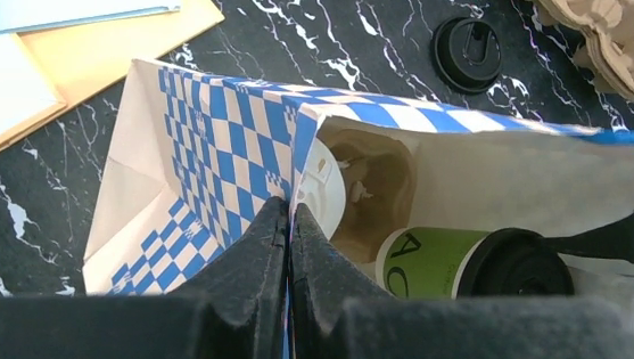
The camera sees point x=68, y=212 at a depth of 39.3 cm.
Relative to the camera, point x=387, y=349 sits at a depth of 3.2 cm.
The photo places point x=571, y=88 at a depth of 59.5 cm.
